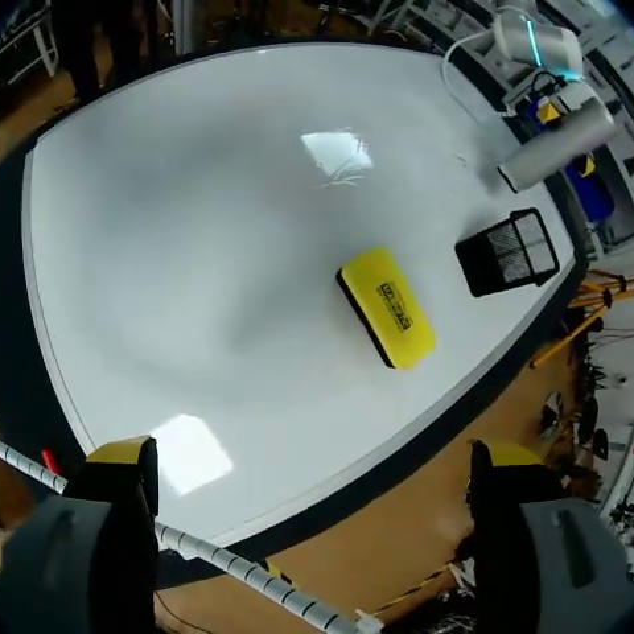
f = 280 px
Can u tell how long the yellow magnetic eraser at <379, 293> is
Tell me briefly.
11.1 cm end to end.
distance from camera to the yellow magnetic eraser at <379, 293>? Tell me briefly.
Maybe 24.2 cm.
